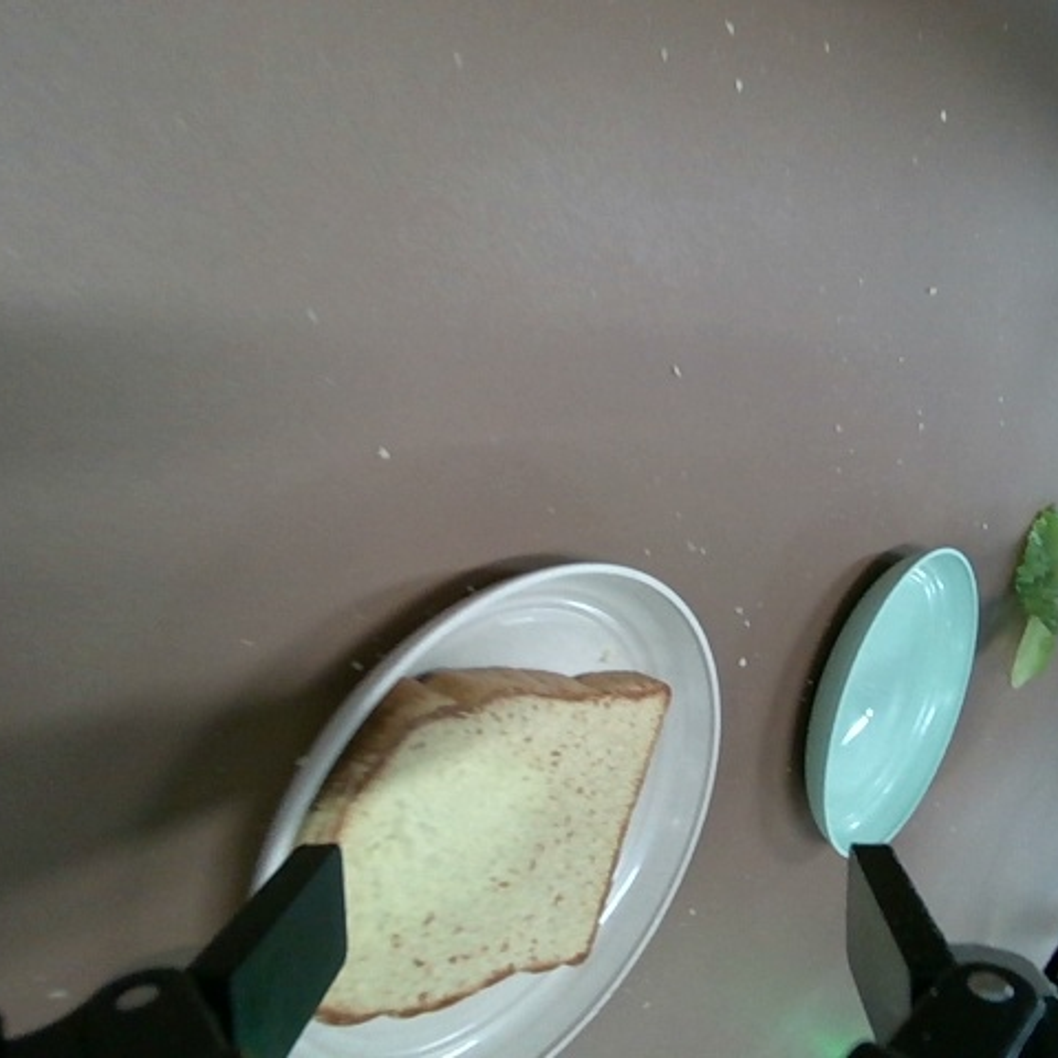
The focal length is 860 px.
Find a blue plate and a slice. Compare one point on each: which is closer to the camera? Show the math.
Blue plate: at (893, 684), depth ≈ 56.0 cm
Slice: at (477, 803), depth ≈ 27.1 cm
Compare the depths: 27.1 < 56.0
Closer to the camera: slice
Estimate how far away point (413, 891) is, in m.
0.26
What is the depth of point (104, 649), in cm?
19.8
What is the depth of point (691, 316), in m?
0.33
